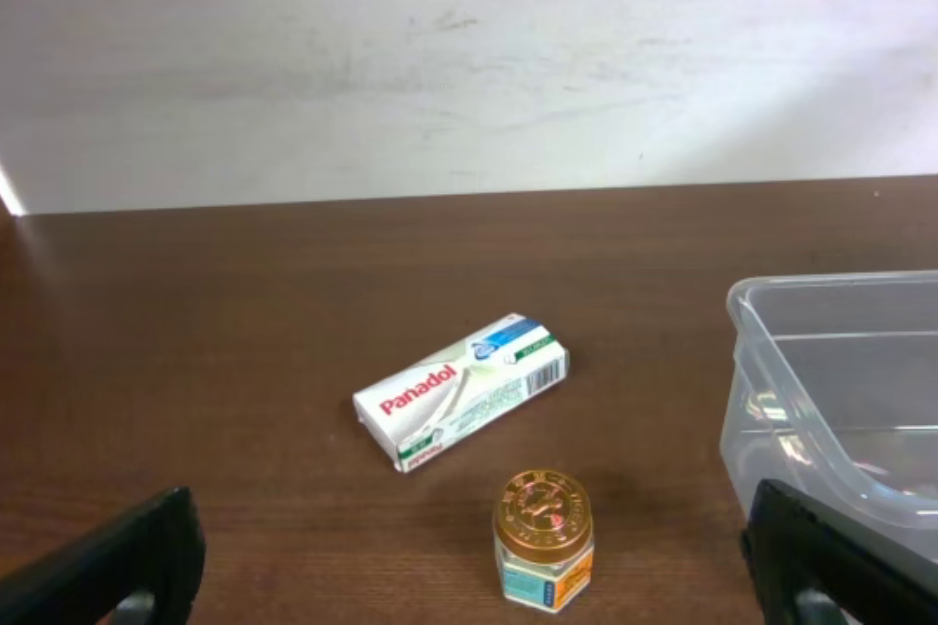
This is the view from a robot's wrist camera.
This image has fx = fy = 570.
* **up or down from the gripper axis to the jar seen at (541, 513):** down
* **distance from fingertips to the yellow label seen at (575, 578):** 162 mm
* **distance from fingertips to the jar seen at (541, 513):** 139 mm
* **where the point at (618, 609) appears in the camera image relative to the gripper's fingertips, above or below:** below
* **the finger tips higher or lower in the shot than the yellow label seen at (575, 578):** higher
